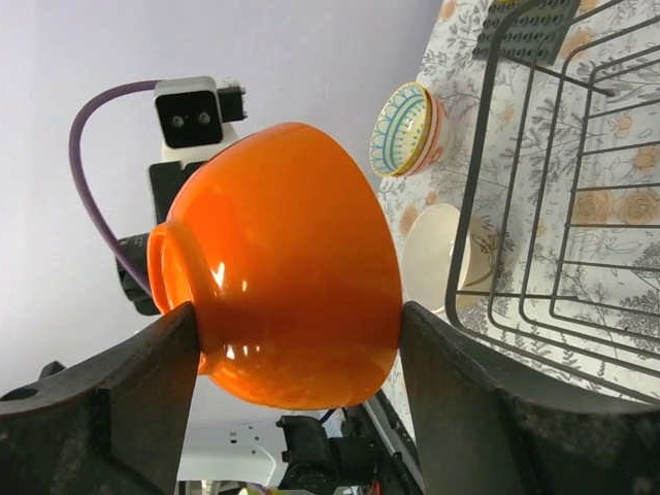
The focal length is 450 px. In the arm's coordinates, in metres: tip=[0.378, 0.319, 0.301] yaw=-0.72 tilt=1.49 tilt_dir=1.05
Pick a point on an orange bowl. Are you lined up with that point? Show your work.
Orange bowl: at (270, 246)
Spot straight below the gripper: (300, 307)
Gap right in the picture ≈ 0.024 m (measured parallel to the ground, though from here the point appears left of the landing spot)
Gap up in the picture ≈ 0.008 m
Picture right, in the arm's axes = (cos(yaw), sin(yaw)) = (cos(-0.72), sin(-0.72)) = (0.752, -0.659)
Picture up, in the arm's axes = (-sin(yaw), cos(yaw)) = (0.659, 0.752)
Move = gap right · picture right + gap up · picture up = 0.024 · (0.752, -0.659) + 0.008 · (0.659, 0.752) = (0.023, -0.010) m
Goal = tip + move = (0.378, 0.319) + (0.023, -0.010) = (0.401, 0.309) m
Length of the move = √(0.023² + (-0.010)²) = 0.025 m
Lined up (within 0.02 m)? 0.025 ≥ 0.02, so no
